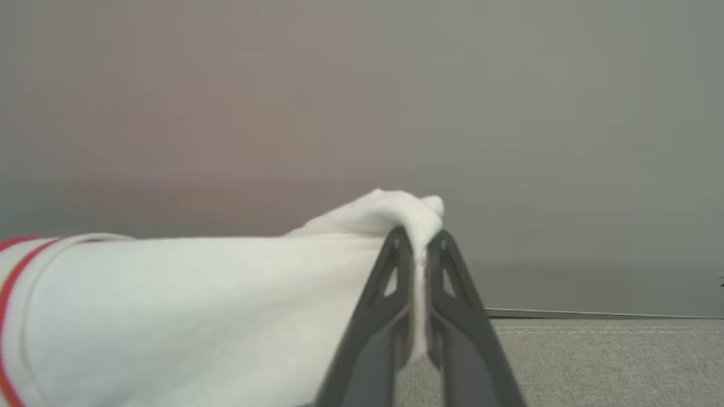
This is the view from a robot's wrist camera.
I want the one farther from the camera, the surface at column 519, row 66 or the surface at column 129, row 208.
surface at column 129, row 208
Depth reading at the surface at column 344, row 119? Use millimetres. Roughly is fine.
346
Quick one: depth of the surface at column 663, row 83? Use millimetres. Roughly is fine.
291
The surface at column 344, row 119 from the surface at column 671, row 366, distance? Use millimetres. Roughly is fine.
278
